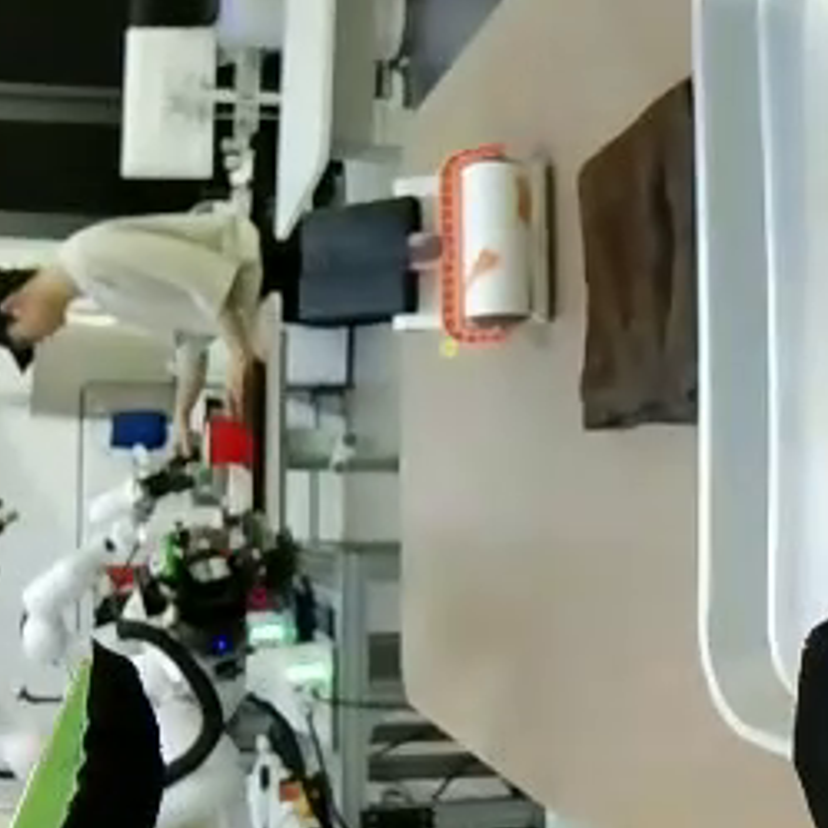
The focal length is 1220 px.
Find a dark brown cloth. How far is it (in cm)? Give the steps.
Location: (636, 181)
Edges: (636, 122), (641, 424)
Size in the image = sqrt((641 - 636)^2 + (424 - 122)^2) = 302 px
Actual size ≈ 16.3 cm
Depth = focal length * actual size / size in the image = 1220 * 16.3 / 302 = 65.8 cm
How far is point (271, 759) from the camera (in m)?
2.791
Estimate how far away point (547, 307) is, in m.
0.797
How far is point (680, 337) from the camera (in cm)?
57.4
